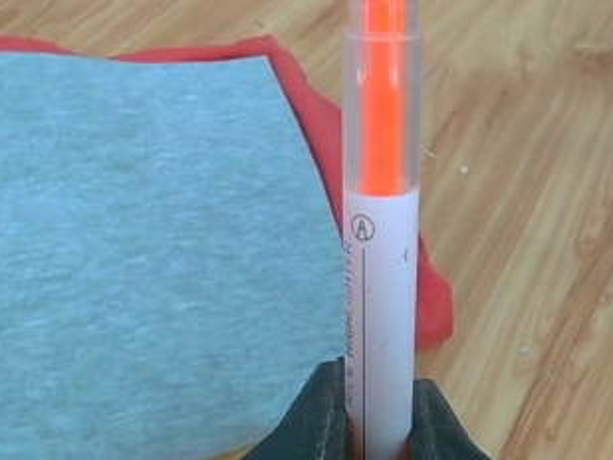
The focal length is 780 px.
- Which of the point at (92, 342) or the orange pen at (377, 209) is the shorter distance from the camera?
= orange pen at (377, 209)
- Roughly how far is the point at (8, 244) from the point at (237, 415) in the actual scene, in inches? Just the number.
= 3.9
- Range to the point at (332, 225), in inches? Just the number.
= 12.2
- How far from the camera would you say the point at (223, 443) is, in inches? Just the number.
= 10.5
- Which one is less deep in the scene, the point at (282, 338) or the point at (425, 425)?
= point at (425, 425)
